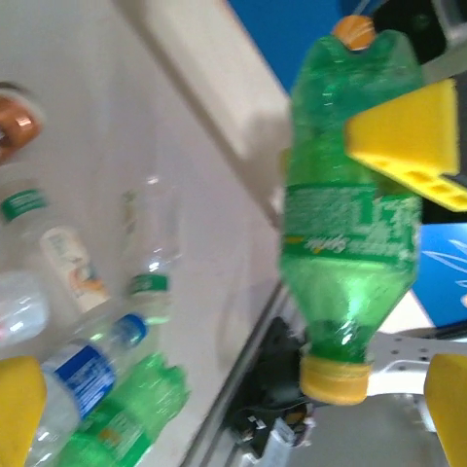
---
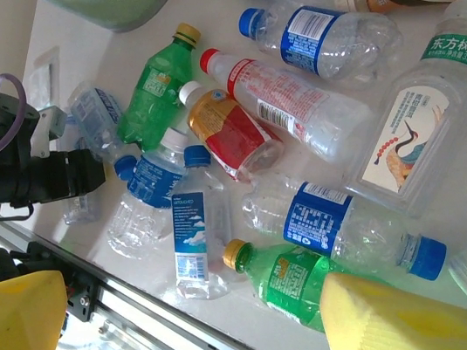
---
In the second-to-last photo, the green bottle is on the right.
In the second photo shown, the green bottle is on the left.
